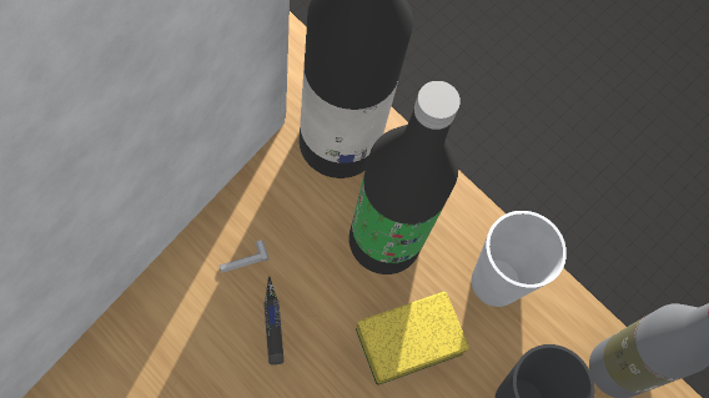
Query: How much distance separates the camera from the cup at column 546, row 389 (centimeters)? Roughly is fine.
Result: 80 cm
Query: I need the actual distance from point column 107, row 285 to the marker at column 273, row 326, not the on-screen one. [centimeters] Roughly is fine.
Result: 16 cm
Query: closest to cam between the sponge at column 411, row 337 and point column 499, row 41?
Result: The sponge at column 411, row 337
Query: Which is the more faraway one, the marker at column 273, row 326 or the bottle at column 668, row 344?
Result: The marker
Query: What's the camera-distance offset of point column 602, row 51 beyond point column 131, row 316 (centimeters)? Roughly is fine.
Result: 131 cm
